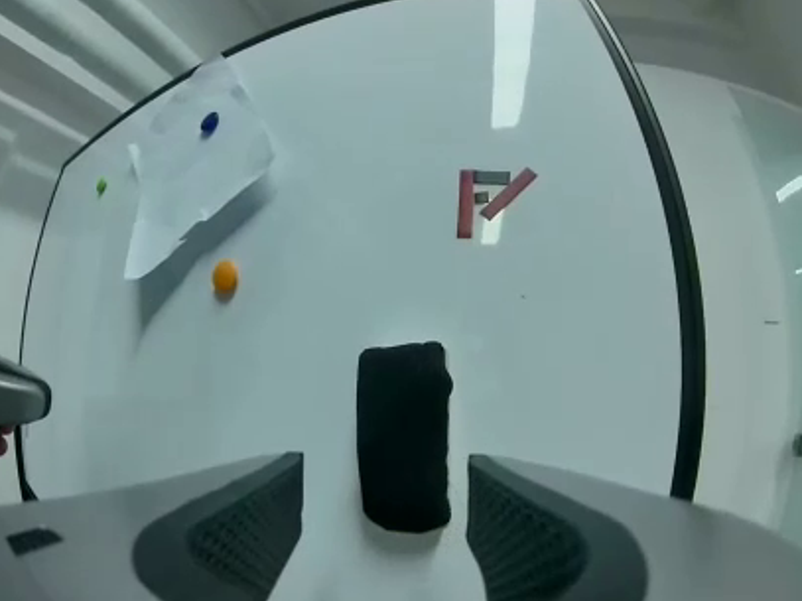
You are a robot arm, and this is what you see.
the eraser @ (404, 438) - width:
5.4 cm
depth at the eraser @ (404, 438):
16.1 cm
